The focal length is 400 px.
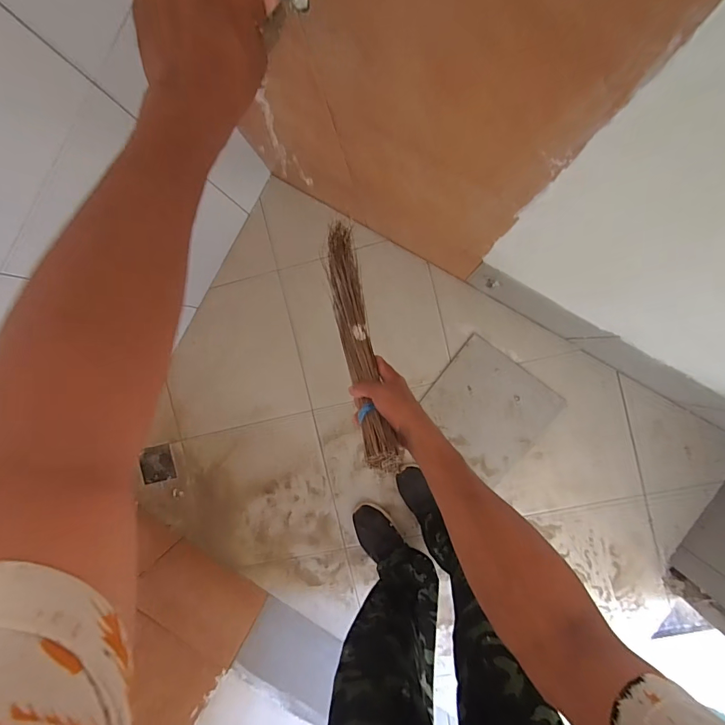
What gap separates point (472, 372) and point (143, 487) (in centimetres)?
112.1

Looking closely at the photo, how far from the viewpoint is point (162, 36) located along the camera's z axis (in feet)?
0.926

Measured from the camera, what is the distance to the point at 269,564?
1.302 meters

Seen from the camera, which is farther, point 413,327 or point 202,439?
point 202,439

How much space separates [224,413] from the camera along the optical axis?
129.5cm

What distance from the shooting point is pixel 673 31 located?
22.4cm

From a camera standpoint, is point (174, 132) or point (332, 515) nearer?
point (174, 132)

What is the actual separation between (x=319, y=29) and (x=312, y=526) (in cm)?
121.8

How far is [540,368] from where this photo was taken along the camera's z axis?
44.87 inches

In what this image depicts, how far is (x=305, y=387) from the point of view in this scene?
48.85 inches

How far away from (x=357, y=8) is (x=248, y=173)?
94.0 cm

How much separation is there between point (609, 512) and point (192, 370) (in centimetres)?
133.4

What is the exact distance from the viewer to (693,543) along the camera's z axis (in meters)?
1.107

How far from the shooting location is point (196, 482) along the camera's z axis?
1.316 m

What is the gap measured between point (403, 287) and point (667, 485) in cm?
93.8

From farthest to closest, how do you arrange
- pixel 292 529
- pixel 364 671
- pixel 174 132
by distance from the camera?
pixel 292 529
pixel 364 671
pixel 174 132

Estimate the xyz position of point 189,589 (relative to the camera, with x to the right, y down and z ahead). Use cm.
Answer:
(-50.6, 66.4, 118.2)

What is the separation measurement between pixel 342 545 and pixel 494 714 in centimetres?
76.1

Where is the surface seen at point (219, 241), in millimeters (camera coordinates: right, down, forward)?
(-437, -371, 1236)

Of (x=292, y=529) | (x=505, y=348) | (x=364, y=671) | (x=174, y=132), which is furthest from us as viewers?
(x=292, y=529)

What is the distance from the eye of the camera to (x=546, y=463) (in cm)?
114.8

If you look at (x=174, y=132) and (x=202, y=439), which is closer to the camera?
(x=174, y=132)

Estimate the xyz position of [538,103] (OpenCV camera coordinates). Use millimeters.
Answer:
(142, -209, 326)
